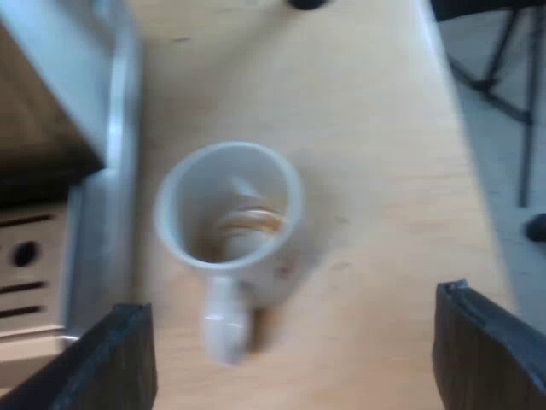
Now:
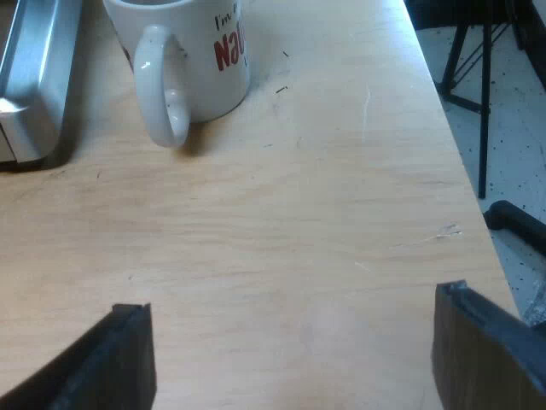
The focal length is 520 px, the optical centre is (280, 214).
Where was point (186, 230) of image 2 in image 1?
out of view
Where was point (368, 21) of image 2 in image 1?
[426, 173]
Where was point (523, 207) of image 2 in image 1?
out of view
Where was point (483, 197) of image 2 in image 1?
[523, 206]
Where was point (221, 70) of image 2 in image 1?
[282, 279]
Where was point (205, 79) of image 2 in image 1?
[266, 291]
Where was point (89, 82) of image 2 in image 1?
[143, 257]
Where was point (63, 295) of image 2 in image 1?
out of view
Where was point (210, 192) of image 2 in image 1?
[275, 400]
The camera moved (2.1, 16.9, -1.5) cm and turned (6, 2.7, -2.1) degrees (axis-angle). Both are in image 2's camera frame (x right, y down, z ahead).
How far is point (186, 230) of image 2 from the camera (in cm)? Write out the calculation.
Same point in image 1: out of view, so can't triangulate
Depth by eye ~ 32.4 cm
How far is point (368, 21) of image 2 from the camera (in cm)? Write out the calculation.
Same point in image 1: (426, 173)
Lens distortion: small
Without the rotation = (426, 173) rotated by (-6, -2.7, 2.1) degrees = (400, 233)
Parallax in y = 233 - 21 = 212 px
Pixels from centre = 233 - 214 = 19 px
Depth = (focal length * move down - pixels from centre * move ahead) / parallax = (520 * 16.9 - 19 * (-1.5)) / 212 = (8788 - (-28.5)) / 212 = 8816.5 / 212 = 41.6 cm
